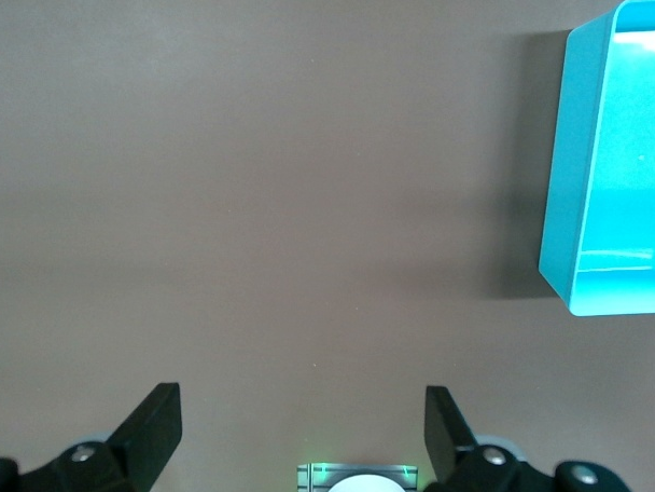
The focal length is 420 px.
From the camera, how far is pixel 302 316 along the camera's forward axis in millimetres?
589

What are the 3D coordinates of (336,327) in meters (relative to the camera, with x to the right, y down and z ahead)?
(0.013, 0.115, 0.593)

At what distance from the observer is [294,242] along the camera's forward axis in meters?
0.554

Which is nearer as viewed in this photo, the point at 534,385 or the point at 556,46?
the point at 556,46

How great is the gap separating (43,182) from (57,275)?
0.422 feet

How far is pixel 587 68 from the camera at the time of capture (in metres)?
0.426

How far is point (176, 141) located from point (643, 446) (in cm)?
83.3

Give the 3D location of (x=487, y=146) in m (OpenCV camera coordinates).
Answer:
(0.198, -0.123, 0.510)

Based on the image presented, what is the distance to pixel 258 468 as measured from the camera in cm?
68.0

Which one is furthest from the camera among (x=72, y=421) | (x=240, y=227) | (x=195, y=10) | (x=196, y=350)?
(x=72, y=421)

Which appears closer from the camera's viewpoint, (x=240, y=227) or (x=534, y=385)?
(x=240, y=227)

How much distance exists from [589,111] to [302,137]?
31.5cm

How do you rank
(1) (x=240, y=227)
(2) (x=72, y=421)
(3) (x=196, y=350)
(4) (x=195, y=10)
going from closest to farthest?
(4) (x=195, y=10)
(1) (x=240, y=227)
(3) (x=196, y=350)
(2) (x=72, y=421)

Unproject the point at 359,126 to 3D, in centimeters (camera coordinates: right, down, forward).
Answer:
(3.9, -14.5, 50.5)

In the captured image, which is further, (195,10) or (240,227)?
(240,227)

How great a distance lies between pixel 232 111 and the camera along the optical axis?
502 mm

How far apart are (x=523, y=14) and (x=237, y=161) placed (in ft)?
1.223

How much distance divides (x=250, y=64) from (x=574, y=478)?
19.45 inches

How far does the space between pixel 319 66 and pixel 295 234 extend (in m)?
0.208

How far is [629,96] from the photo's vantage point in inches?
19.22

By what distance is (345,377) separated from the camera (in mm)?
619

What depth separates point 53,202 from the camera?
1.776ft

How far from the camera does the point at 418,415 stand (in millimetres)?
640
